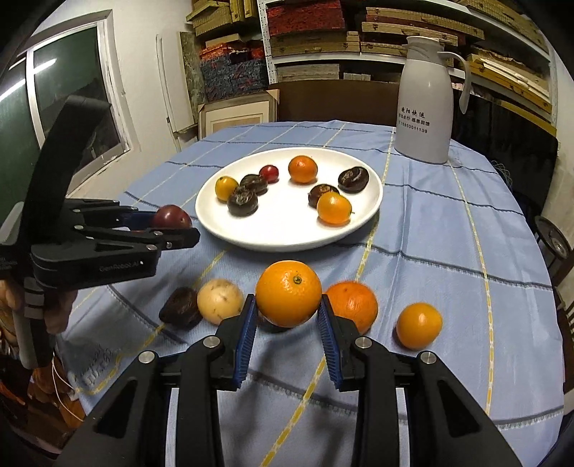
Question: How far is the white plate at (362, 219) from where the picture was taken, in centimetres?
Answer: Estimated at 21.7 cm.

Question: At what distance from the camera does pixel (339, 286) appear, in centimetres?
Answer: Estimated at 16.1 cm.

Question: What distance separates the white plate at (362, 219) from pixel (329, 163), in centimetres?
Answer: Close to 18.2 cm.

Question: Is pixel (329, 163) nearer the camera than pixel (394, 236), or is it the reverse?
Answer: Closer: pixel (394, 236)

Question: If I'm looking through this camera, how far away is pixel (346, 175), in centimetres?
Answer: That's 30.3 cm.

